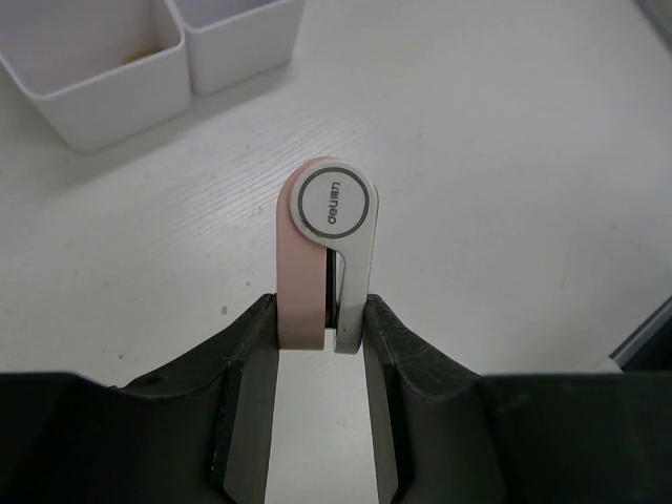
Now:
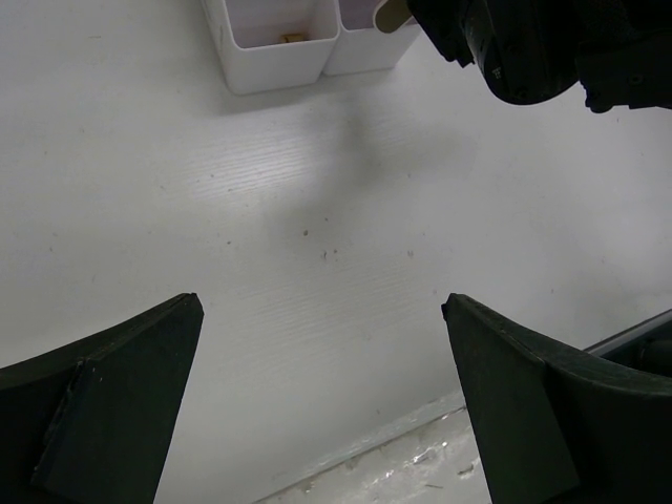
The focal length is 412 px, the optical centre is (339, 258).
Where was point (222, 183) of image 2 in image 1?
[94, 278]
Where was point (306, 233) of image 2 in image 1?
[227, 311]
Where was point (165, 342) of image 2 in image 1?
on the gripper
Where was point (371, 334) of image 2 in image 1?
[348, 417]
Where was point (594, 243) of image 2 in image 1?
[599, 206]
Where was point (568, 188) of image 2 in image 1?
[549, 148]
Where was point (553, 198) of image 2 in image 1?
[535, 167]
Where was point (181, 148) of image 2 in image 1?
[24, 249]
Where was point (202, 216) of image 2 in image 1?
[76, 333]
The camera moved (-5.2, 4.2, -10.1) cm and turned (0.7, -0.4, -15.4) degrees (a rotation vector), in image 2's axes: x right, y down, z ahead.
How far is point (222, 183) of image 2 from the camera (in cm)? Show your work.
Match in image 1: (94, 278)
Lens distortion: small
With the camera's turn undone = (94, 278) rotated by (-0.7, 0.4, 15.4) degrees = (101, 218)
Parallax in x = 101 - 222 = -121 px
Pixels from centre = 101 - 339 = -238 px
Depth = (focal length × move right - pixels from centre × move ahead) / parallax = (412 × (-5.2) - (-238) × (-10.1)) / (-121) = (-2142.4 - 2403.8) / (-121) = -4546.2 / (-121) = 37.6 cm
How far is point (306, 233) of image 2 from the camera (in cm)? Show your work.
Match in image 1: (227, 311)
Lens distortion: small
With the camera's turn undone = (227, 311) rotated by (-0.7, 0.4, 15.4) degrees = (219, 285)
Parallax in x = 219 - 306 = -87 px
Pixels from centre = 219 - 339 = -120 px
Depth = (focal length × move right - pixels from centre × move ahead) / parallax = (412 × (-5.2) - (-120) × (-10.1)) / (-87) = (-2142.4 - 1212) / (-87) = -3354.4 / (-87) = 38.6 cm
